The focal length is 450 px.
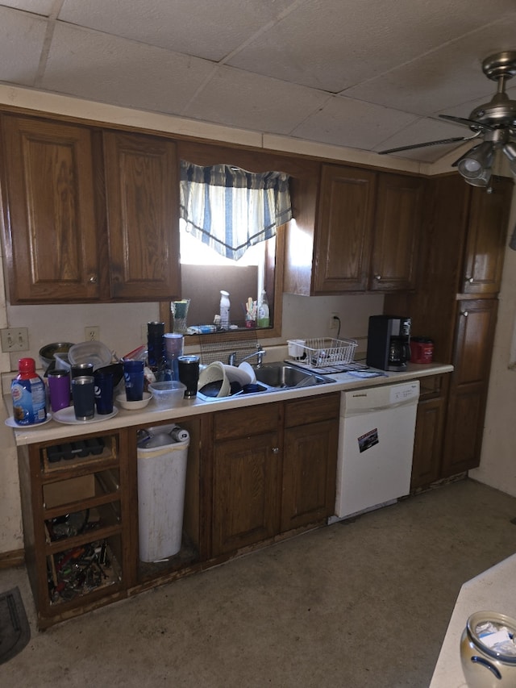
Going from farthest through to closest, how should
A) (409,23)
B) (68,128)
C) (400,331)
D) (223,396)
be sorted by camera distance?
(400,331), (223,396), (68,128), (409,23)

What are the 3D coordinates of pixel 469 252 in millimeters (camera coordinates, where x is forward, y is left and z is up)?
(2941, -1382, 595)

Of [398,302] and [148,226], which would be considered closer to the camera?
[148,226]

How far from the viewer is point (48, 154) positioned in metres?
1.92

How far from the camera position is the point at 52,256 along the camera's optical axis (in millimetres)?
1983

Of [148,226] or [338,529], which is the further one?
[338,529]

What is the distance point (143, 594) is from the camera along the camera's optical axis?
7.03ft

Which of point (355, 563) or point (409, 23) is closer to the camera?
point (409, 23)

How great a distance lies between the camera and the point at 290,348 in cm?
300

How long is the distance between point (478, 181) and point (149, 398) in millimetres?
1673

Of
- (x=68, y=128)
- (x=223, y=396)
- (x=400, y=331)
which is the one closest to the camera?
(x=68, y=128)

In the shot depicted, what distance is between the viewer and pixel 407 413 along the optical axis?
9.28ft

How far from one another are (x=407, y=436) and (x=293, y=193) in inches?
67.6

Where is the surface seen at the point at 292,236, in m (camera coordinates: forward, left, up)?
(2.91, -0.22, 0.69)

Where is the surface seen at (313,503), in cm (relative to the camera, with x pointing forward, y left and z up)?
(260, -32, -92)

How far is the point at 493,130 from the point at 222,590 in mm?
2296

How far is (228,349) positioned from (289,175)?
110cm

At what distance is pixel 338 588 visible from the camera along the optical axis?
87.8 inches

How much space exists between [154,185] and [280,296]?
1.15m

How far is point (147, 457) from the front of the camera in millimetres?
2055

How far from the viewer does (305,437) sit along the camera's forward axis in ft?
8.14

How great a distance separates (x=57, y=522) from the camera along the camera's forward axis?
2270mm

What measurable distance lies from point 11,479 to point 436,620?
2.16 metres
